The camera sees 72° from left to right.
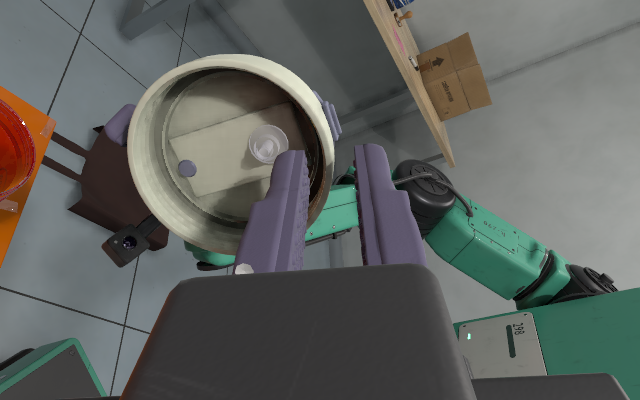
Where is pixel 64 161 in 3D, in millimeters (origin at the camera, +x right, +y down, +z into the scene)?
(-741, -112, 1280)

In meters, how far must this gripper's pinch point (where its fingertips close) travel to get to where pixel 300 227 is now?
0.042

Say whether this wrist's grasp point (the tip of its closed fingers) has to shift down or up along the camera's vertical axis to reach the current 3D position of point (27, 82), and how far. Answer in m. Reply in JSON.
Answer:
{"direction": "up", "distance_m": 0.321}

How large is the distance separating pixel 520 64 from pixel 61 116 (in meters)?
2.464

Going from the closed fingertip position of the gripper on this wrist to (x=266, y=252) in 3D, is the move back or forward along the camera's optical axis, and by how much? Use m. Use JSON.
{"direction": "back", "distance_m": 0.060}

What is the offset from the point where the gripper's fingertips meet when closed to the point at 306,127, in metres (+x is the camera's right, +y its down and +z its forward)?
(-0.010, -0.019, 0.021)

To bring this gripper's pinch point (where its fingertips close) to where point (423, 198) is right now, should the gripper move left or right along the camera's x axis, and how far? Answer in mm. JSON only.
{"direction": "right", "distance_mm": 124}

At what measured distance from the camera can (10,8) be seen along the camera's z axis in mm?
1275

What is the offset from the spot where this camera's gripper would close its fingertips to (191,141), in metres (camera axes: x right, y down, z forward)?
(-0.061, -0.013, 0.026)

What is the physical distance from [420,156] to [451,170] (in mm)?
236

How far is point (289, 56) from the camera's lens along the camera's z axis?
2.545 meters

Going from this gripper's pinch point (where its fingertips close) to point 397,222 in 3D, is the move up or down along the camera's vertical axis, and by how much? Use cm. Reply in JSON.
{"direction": "down", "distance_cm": 1.8}

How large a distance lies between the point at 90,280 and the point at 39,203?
0.814 ft

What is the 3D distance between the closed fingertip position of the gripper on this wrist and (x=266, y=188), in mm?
46

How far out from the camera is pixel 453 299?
223.5 centimetres

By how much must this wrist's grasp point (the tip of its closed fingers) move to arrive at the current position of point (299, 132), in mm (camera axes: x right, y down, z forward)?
(-13, -16, 20)

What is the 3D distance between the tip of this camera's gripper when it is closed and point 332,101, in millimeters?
2759

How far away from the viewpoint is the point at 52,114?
4.238 ft

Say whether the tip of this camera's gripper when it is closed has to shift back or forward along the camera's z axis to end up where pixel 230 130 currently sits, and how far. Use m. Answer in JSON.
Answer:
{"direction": "forward", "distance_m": 0.022}

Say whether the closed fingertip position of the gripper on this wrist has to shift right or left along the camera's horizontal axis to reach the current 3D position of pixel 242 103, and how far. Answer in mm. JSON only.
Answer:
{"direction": "left", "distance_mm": 37}
